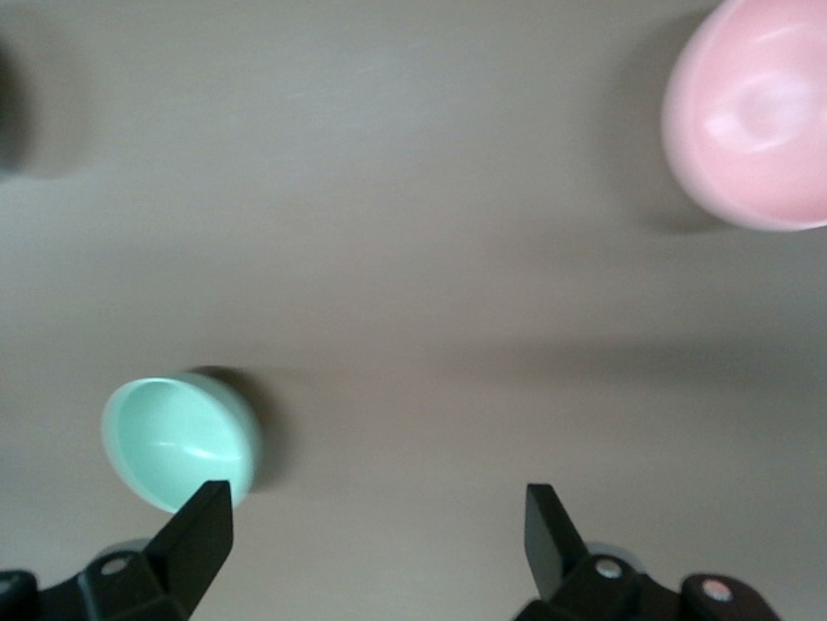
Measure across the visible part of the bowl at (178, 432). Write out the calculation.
Physical size ~ 13.8 cm
Edges: (106, 450), (260, 433)
Size in the image = sqrt((260 - 106)**2 + (450 - 433)**2) = 155 px
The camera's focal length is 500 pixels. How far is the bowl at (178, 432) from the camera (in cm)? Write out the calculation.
Distance from the camera = focal length * physical size / size in the image = 500 * 13.8 / 155 = 44.5 cm
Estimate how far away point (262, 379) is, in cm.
44.9
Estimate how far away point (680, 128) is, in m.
0.277
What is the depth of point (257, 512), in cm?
49.6
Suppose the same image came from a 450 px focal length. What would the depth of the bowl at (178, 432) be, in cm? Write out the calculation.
Distance from the camera = focal length * physical size / size in the image = 450 * 13.8 / 155 = 40.1 cm
